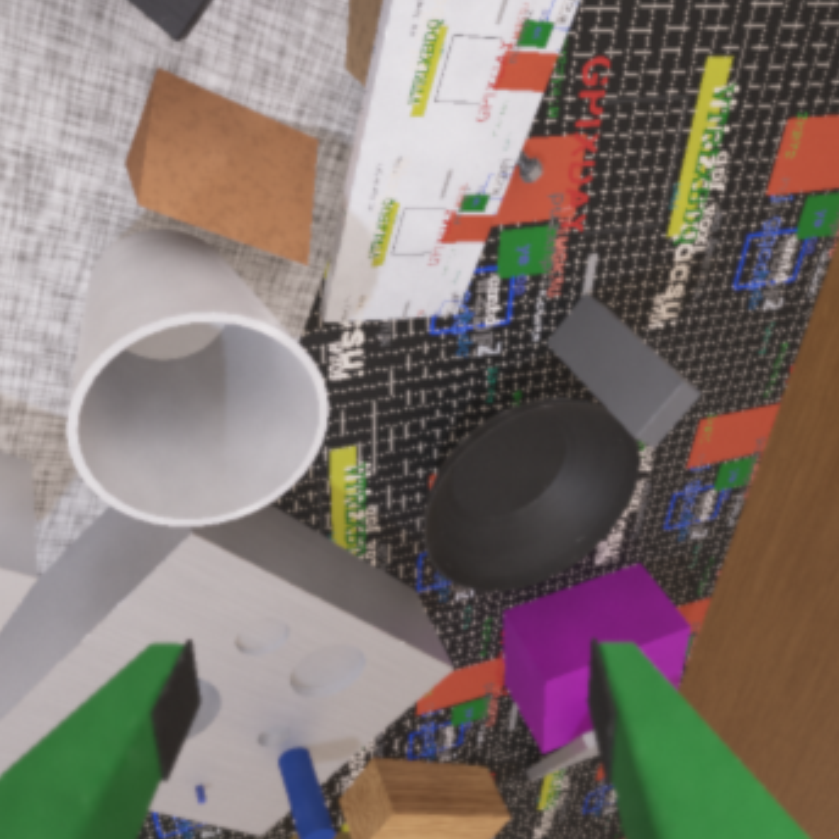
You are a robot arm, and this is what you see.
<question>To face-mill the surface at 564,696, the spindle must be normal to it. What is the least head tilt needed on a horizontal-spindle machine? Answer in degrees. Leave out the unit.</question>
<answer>90</answer>
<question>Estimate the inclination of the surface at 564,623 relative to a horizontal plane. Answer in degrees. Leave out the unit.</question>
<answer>90</answer>
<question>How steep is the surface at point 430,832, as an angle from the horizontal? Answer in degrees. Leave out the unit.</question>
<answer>0</answer>
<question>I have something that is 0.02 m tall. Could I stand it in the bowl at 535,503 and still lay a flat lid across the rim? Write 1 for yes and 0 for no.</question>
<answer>1</answer>
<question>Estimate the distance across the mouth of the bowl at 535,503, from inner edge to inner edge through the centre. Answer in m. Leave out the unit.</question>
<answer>0.13</answer>
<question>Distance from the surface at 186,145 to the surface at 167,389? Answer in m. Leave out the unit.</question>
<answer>0.10</answer>
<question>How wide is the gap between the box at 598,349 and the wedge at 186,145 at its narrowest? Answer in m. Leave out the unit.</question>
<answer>0.16</answer>
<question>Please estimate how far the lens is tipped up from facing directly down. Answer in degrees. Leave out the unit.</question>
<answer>40</answer>
